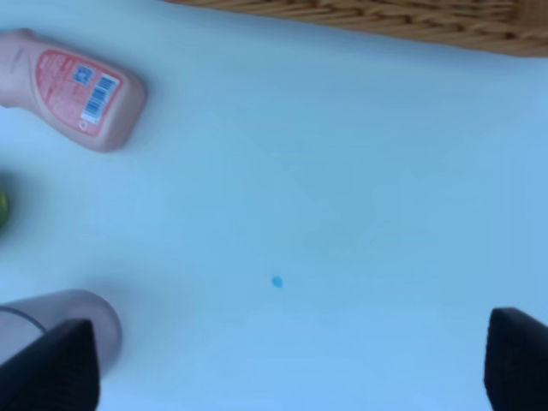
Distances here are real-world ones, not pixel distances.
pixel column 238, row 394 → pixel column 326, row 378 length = 2.3in
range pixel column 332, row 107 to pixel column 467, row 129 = 3.4in
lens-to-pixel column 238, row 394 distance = 13.2in
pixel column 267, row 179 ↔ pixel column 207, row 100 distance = 2.6in
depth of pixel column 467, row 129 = 13.1in
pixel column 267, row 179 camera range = 13.3in
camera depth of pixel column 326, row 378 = 13.0in
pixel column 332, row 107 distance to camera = 13.3in
